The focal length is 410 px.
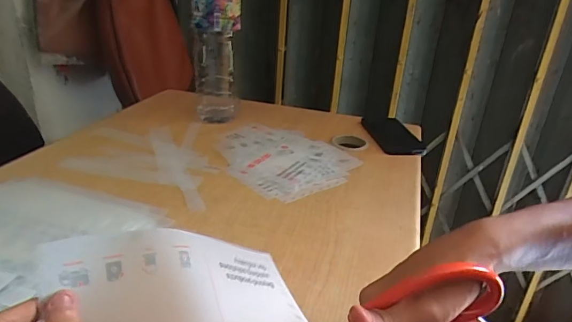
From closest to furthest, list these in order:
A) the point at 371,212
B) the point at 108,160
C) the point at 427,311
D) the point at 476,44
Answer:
the point at 427,311
the point at 371,212
the point at 108,160
the point at 476,44

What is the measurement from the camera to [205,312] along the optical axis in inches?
11.53

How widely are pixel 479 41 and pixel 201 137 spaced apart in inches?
28.60

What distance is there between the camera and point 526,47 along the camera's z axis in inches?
40.81

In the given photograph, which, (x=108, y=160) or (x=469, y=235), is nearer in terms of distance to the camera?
(x=469, y=235)

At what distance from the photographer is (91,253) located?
292mm

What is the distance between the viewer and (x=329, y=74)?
1130 mm

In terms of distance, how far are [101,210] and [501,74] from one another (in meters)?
1.025

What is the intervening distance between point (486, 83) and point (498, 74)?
3.8 cm

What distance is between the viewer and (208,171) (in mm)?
601

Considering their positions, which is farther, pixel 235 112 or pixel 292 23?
pixel 292 23

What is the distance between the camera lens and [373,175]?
2.081 feet

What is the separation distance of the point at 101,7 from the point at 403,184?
74.5cm

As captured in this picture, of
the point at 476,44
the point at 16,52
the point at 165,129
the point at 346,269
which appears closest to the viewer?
the point at 346,269

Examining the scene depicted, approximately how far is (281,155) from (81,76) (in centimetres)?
65.4

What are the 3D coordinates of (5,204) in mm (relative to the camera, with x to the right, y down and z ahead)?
(-326, 51, 474)

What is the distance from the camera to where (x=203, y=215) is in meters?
0.492

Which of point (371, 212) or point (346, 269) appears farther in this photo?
point (371, 212)

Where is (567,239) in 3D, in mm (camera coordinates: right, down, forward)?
(206, 57, 299)

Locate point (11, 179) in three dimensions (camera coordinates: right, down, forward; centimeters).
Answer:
(-35.6, 2.4, 53.0)

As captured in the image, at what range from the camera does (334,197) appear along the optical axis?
0.557m

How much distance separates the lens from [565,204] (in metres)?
0.311

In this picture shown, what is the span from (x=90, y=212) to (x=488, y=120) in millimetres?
1059
